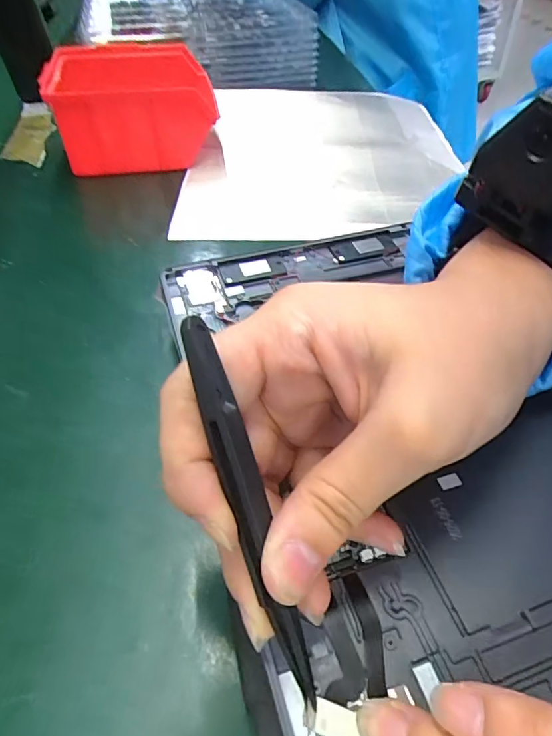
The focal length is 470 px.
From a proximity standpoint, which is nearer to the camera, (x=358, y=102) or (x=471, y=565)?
(x=471, y=565)

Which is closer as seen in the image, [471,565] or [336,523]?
[336,523]

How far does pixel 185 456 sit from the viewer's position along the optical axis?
126mm

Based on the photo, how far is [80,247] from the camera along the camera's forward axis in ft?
1.067

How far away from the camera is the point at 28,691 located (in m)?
0.155

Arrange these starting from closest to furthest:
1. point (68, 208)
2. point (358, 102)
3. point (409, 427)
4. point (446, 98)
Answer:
point (409, 427) → point (68, 208) → point (358, 102) → point (446, 98)

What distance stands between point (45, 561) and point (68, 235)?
23.6cm

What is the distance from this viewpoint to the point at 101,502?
0.655 feet

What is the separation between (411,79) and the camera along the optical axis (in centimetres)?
85.6

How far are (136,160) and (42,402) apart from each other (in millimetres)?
245

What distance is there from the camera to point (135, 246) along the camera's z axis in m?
0.328

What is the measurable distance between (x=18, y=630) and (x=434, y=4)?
102.5 cm

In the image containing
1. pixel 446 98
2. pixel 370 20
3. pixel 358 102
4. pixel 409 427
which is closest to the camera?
pixel 409 427

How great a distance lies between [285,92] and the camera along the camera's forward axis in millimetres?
522

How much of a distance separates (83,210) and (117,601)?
293mm

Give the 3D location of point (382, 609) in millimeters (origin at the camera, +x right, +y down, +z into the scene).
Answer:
(35, 79, 153)

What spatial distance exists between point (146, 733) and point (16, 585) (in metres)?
0.071

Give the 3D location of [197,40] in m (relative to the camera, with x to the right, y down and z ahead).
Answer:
(-0.083, -0.345, 0.495)

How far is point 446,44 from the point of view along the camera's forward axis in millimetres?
867

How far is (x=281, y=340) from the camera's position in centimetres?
13.4

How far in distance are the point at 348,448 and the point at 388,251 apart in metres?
0.188

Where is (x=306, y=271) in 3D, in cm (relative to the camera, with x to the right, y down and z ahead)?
(1.8, -5.7, 27.8)
